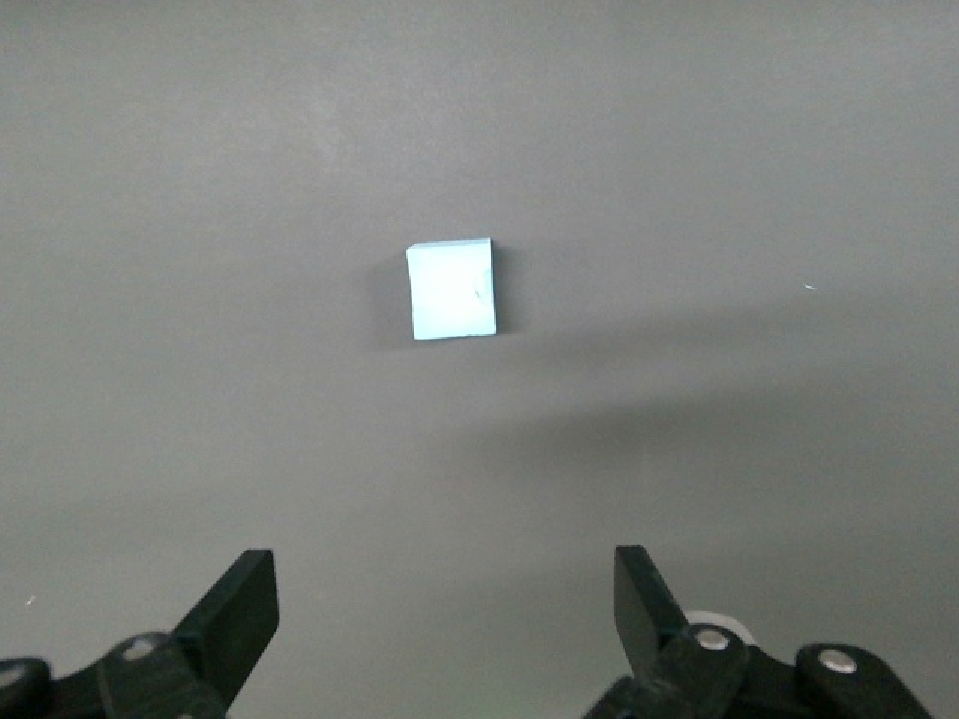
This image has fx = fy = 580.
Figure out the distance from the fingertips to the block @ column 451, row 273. ~26.9 cm
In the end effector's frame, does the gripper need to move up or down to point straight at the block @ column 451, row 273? up
